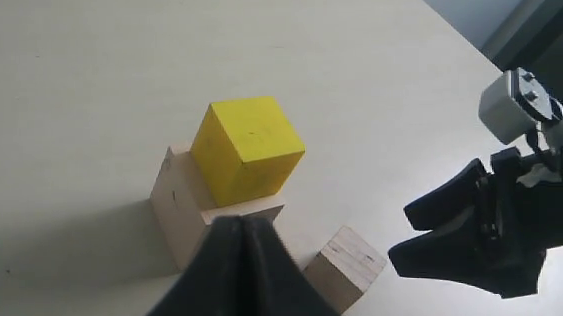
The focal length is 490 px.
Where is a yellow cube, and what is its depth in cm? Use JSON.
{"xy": [248, 148], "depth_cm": 35.4}
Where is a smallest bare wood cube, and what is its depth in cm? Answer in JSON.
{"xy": [346, 266], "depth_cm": 42.4}
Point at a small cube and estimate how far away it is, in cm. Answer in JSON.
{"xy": [186, 209], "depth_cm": 39.4}
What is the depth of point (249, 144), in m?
0.356
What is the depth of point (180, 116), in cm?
55.7
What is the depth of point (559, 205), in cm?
33.1
